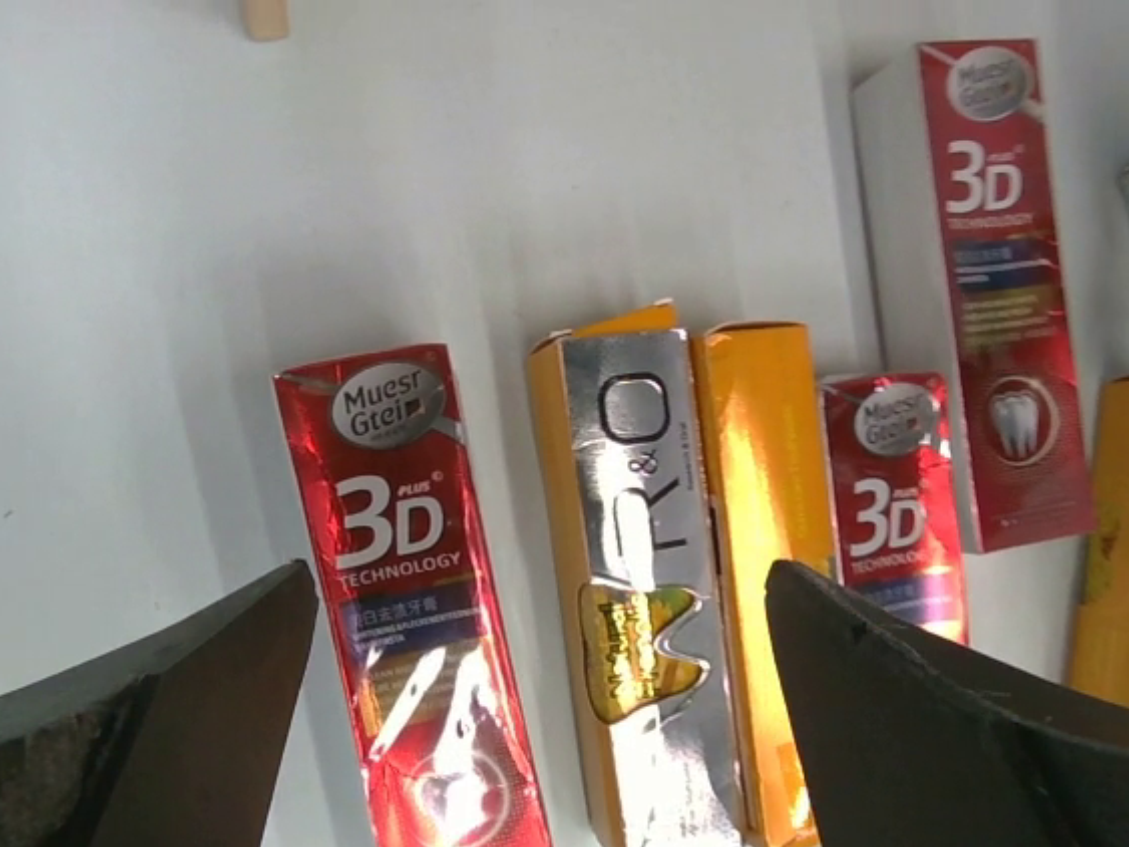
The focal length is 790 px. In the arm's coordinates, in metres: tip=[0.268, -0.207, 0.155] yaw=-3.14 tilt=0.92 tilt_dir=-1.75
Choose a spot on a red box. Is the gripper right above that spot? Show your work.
Red box: pixel (371, 420)
Going straight down, the gripper lands at: (466, 549)
Error right in the image ≈ -0.029 m
Error up in the image ≈ 0.041 m
Image right, in the arm's axes = (cos(yaw), sin(yaw)) = (cos(-3.14), sin(-3.14)) = (-1.000, -0.002)
Image up, in the arm's axes = (-sin(yaw), cos(yaw)) = (0.002, -1.000)
Move = error right · image right + error up · image up = -0.029 · (-1.000, -0.002) + 0.041 · (0.002, -1.000) = (0.029, -0.041) m
Goal = tip + move = (0.268, -0.207) + (0.029, -0.041) = (0.297, -0.248) m
Length of the move = √(0.029² + (-0.041)²) = 0.050 m
Lined up (within 0.02 m)? 0.050 ≥ 0.02, so no
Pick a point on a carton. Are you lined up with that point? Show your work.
Carton: pixel (951, 139)
Going straight down, the gripper lands at: (466, 549)
Error right in the image ≈ 0.186 m
Error up in the image ≈ 0.152 m
Image right, in the arm's axes = (cos(yaw), sin(yaw)) = (cos(-3.14), sin(-3.14)) = (-1.000, -0.002)
Image up, in the arm's axes = (-sin(yaw), cos(yaw)) = (0.002, -1.000)
Move = error right · image right + error up · image up = 0.186 · (-1.000, -0.002) + 0.152 · (0.002, -1.000) = (-0.186, -0.152) m
Goal = tip + move = (0.268, -0.207) + (-0.186, -0.152) = (0.082, -0.359) m
Length of the move = √((-0.186)² + (-0.152)²) = 0.240 m
Lined up (within 0.02 m)? 0.240 ≥ 0.02, so no
